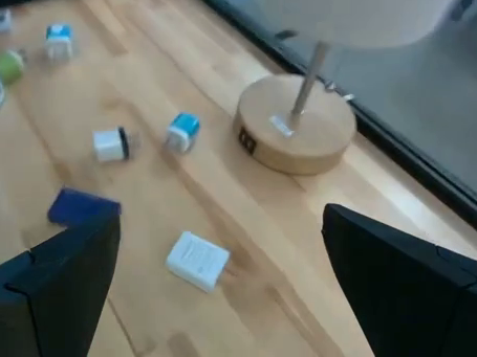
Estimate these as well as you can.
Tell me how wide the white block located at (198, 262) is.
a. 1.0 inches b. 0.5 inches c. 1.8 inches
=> c
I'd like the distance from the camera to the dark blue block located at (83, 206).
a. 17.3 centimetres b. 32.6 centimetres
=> b
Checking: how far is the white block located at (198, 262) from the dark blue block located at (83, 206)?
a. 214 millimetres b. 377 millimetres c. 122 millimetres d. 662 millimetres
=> c
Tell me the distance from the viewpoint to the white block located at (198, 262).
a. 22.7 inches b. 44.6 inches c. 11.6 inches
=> c
